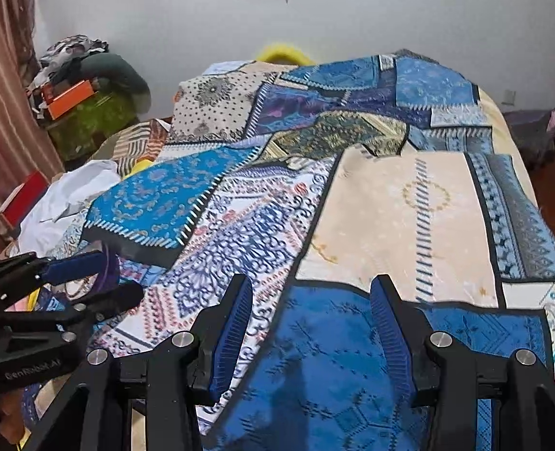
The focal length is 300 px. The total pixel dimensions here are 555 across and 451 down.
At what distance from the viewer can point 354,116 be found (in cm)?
49.8

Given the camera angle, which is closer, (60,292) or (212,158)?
(60,292)

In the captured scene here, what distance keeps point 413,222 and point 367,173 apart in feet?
0.298

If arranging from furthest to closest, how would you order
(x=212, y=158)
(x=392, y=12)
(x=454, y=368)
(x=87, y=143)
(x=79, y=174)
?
(x=87, y=143)
(x=392, y=12)
(x=79, y=174)
(x=212, y=158)
(x=454, y=368)

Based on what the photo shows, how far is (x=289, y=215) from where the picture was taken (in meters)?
0.281

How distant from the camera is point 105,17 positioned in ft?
4.186

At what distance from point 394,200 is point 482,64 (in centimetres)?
143.6

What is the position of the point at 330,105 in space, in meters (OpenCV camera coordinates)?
(0.122, -0.281, 0.654)

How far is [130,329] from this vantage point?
0.731ft

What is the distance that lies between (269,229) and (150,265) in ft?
0.542

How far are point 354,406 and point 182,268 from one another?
0.185 metres

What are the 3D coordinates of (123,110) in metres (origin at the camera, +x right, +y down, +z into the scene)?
(-0.980, -0.698, 1.588)

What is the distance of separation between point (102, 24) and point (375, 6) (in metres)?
1.616

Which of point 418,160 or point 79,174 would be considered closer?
point 418,160

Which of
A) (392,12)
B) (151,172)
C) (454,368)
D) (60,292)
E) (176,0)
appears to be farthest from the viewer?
(176,0)

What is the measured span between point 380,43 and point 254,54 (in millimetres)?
645

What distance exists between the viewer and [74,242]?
412 mm

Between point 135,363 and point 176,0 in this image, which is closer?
point 135,363

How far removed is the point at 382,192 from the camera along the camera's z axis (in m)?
0.308

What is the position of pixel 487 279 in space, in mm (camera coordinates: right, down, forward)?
(170, 47, 196)

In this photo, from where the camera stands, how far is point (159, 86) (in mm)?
1595

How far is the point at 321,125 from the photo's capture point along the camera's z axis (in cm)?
49.3

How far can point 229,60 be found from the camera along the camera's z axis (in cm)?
142.2
